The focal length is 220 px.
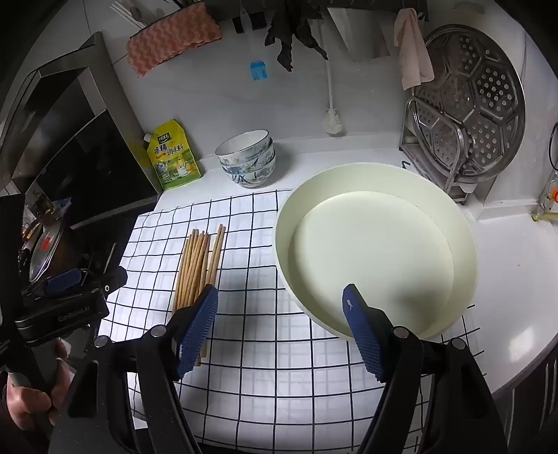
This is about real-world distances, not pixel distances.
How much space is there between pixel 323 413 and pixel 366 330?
204 mm

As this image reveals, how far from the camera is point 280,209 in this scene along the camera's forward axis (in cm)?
28.8

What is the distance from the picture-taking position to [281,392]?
8.60 inches

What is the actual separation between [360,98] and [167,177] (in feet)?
1.723

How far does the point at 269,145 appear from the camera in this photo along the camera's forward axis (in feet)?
1.284

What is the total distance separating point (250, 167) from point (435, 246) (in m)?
0.351

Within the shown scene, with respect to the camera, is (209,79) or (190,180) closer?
(209,79)

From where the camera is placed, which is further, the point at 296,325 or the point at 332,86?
the point at 332,86

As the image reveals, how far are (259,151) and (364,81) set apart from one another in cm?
29.1

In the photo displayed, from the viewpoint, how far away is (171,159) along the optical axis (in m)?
0.481

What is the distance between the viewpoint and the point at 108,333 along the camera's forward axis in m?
0.288

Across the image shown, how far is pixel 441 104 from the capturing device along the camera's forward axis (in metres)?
0.262

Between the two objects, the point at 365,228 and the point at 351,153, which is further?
the point at 351,153

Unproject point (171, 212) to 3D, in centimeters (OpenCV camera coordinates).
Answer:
(-24.7, -5.9, 44.2)

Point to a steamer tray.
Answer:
[467,105]

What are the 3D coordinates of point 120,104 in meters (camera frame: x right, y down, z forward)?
(-0.382, -0.320, 0.329)

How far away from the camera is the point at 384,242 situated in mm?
294

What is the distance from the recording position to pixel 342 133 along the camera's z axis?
464 millimetres
